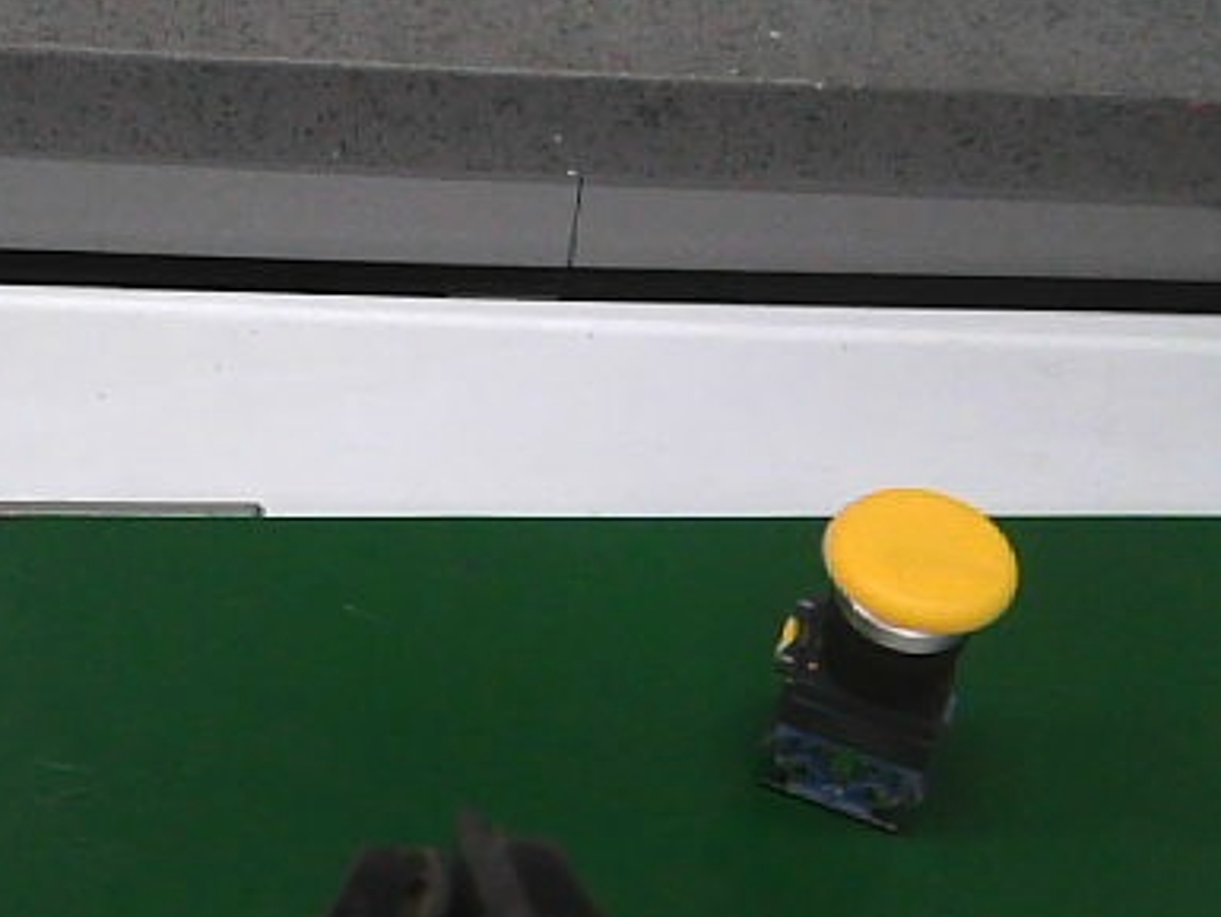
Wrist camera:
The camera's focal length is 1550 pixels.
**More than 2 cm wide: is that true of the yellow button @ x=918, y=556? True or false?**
true

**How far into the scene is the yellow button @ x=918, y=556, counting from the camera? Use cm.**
32.9

